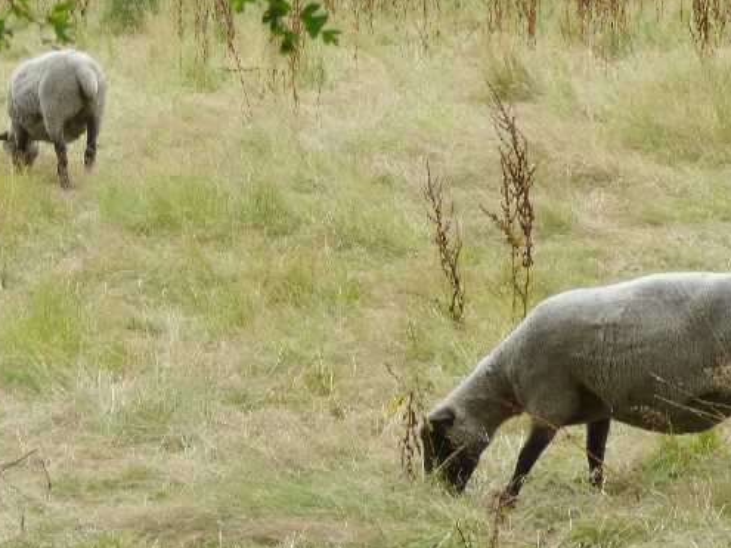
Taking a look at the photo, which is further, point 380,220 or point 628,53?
point 628,53

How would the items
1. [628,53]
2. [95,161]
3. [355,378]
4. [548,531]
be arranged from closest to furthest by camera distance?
[548,531], [355,378], [95,161], [628,53]

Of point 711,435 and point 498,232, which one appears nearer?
point 711,435

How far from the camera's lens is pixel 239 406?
47.6ft

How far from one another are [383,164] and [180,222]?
7.32ft

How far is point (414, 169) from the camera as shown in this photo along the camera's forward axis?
21.8m

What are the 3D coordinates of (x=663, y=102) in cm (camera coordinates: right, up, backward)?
(192, 110, -2317)

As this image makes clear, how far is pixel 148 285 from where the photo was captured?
18.2 meters

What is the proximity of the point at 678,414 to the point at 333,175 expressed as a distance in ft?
32.2

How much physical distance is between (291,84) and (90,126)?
3.33 metres

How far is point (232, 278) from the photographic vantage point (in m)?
17.6

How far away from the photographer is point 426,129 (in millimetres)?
23365

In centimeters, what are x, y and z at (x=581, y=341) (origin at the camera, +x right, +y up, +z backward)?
(70, -22, -1177)

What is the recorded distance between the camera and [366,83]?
26128 mm

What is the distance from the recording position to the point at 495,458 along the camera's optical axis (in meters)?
13.1

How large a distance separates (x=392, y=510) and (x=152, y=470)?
139 centimetres

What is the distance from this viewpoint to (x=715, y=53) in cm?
2552

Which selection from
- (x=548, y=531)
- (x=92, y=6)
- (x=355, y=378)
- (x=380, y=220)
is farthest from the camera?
(x=92, y=6)

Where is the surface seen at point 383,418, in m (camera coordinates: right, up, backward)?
(0.07, -0.55, -13.65)

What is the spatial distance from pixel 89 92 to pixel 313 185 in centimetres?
175

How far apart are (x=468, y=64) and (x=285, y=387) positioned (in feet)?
40.8

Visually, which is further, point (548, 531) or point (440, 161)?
point (440, 161)

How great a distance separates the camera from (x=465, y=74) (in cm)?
2648
